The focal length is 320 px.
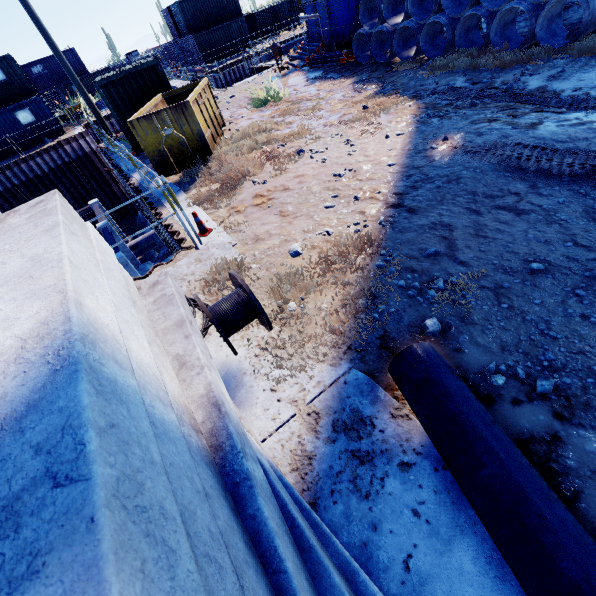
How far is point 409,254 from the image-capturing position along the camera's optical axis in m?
4.37

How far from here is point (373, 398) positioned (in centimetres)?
309

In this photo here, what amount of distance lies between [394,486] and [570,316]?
239 cm

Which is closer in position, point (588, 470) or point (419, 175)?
point (588, 470)

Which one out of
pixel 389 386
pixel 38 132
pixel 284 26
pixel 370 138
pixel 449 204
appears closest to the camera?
pixel 389 386

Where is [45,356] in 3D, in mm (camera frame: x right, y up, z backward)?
(-719, -166, -930)

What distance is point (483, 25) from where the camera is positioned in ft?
39.0

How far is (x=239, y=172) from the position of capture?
7.93m

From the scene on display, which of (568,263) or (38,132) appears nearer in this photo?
(568,263)

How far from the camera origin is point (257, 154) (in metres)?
8.93

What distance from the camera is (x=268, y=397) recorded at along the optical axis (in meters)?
3.42

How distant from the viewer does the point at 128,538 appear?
58cm

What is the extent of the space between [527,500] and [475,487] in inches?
11.1

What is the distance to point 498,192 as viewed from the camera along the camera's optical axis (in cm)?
488

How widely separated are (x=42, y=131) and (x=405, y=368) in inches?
1238

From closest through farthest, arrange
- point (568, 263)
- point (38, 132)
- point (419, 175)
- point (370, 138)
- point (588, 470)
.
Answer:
point (588, 470)
point (568, 263)
point (419, 175)
point (370, 138)
point (38, 132)

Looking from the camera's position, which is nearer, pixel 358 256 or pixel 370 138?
pixel 358 256

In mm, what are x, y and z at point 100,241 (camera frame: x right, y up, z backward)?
(-1490, 428, -2451)

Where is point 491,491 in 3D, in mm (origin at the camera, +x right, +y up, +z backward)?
(1211, -1208, -1977)

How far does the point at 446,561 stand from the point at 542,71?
1068cm

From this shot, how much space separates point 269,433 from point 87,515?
2734mm

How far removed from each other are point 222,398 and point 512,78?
10726 mm

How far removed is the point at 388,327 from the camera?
141 inches
